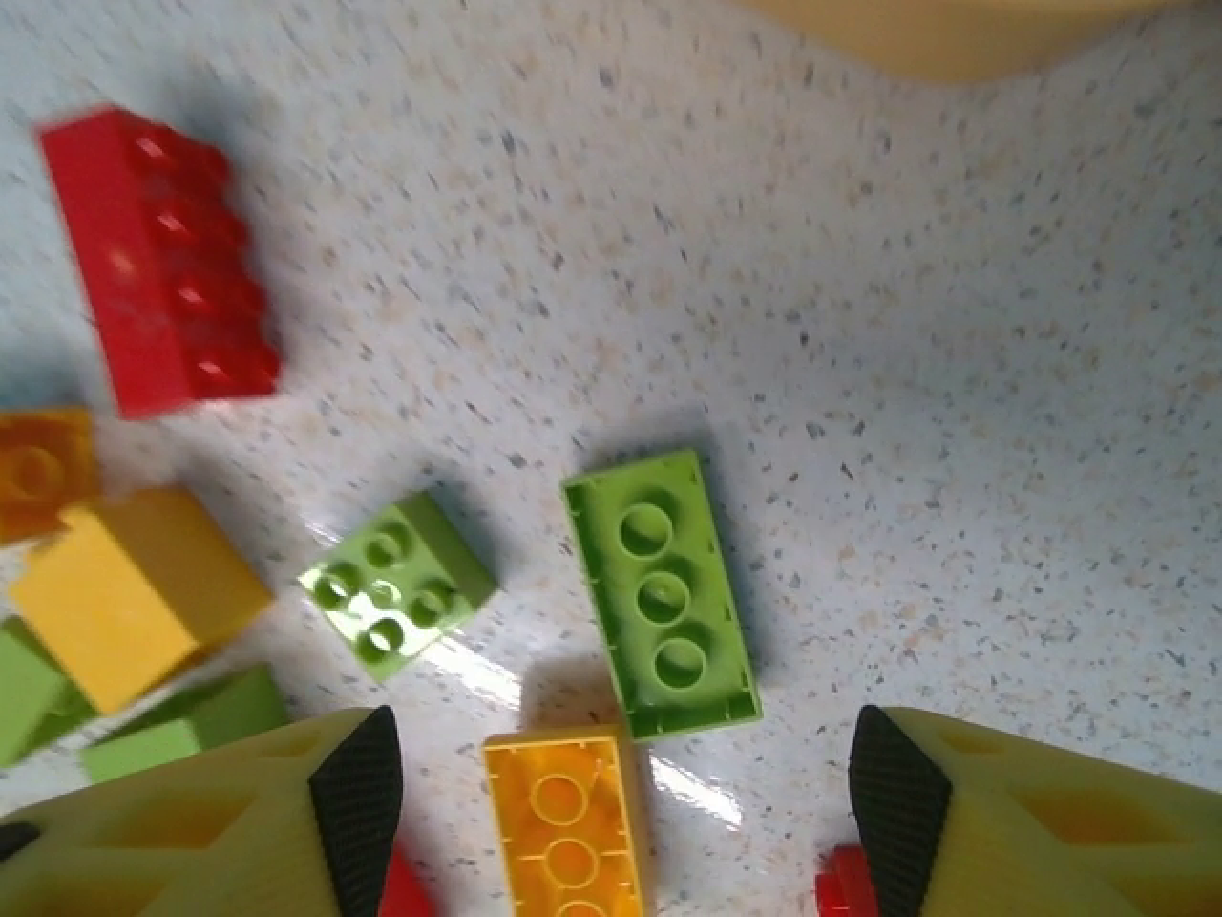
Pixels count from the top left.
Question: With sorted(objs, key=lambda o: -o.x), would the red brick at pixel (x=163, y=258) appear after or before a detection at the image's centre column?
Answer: after

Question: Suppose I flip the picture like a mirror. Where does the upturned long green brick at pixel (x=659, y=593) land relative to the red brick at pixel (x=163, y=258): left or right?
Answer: left

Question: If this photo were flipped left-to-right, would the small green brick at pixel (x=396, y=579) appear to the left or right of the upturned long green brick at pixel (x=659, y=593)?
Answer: right

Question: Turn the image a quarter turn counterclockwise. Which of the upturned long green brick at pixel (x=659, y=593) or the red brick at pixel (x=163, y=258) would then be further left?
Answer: the red brick

